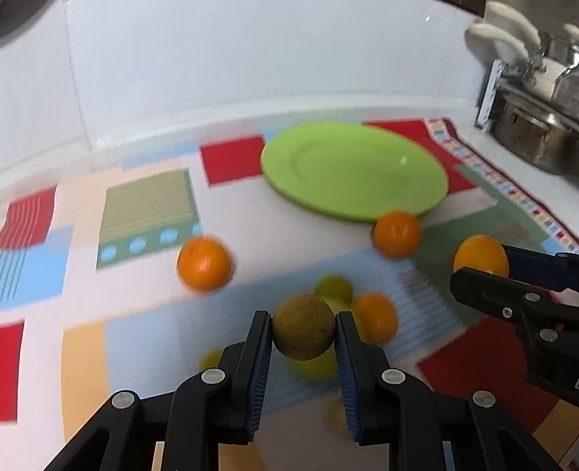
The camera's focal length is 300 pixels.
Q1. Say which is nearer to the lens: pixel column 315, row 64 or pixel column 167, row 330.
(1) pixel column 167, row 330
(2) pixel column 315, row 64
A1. (1)

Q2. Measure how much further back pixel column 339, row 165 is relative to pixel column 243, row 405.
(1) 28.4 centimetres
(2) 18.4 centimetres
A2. (1)

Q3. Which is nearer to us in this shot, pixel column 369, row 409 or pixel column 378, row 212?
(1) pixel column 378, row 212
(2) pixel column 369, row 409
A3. (2)

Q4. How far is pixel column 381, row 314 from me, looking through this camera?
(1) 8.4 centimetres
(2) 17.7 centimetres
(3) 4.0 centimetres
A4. (2)

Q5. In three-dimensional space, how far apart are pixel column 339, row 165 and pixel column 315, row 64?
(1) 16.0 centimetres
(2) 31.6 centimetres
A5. (1)

